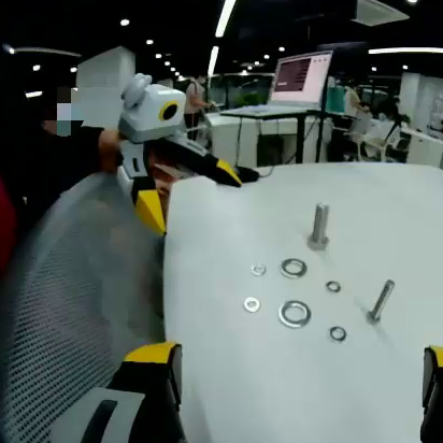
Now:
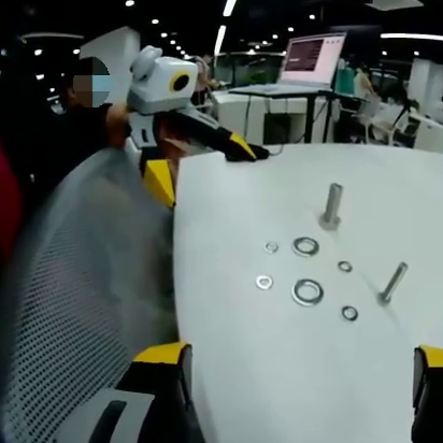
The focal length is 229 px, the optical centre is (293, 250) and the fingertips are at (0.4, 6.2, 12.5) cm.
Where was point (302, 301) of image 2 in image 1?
[290, 323]
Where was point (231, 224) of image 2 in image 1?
[220, 248]
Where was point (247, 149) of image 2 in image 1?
[233, 176]
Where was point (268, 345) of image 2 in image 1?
[256, 366]
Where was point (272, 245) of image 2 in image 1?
[260, 268]
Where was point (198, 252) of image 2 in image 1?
[188, 276]
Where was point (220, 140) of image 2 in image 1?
[208, 166]
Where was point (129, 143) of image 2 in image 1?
[121, 172]
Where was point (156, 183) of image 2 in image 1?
[147, 212]
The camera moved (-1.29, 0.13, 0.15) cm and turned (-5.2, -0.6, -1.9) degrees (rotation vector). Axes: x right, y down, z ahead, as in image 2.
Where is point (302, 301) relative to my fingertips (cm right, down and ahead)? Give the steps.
Match in image 1: (290, 323)
Lens distortion: small
Corrected for the turn = (290, 323) rotated by (5.2, 0.6, 1.9) degrees = (290, 301)
Shift in x = 290 - 302 = -12 px
Pixels from centre = 290 - 293 = -3 px
Depth = (focal length * move right - pixels from centre * move ahead) / shift = (229 * (-1.29) - (-3) * 0.15) / (-12) = (-295.41 - (-0.45)) / (-12) = -294.96 / (-12) = 24.6 cm
Right of the camera ≈ 1.1 cm
Down from the camera ≈ 5.6 cm
Offset = (right, down, depth) - fingertips = (1.1, 5.6, 24.6) - (0.4, 6.2, 12.5) = (0.7, -0.6, 12.1) cm
Would the fingertips close on that exact spot? no
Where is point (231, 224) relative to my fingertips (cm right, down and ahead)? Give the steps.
Match in image 1: (220, 248)
Lens distortion: small
Corrected for the turn = (220, 248) rotated by (5.2, 0.6, 1.9) degrees = (223, 225)
Shift in x = 223 - 231 = -8 px, too small to triangulate
Estimated depth ≈ 32.9 cm
Right of the camera ≈ -9.1 cm
Down from the camera ≈ -3.9 cm
Offset = (right, down, depth) - fingertips = (-9.1, -3.9, 32.9) - (0.4, 6.2, 12.5) = (-9.5, -10.1, 20.4) cm
Would the fingertips close on that exact spot? no
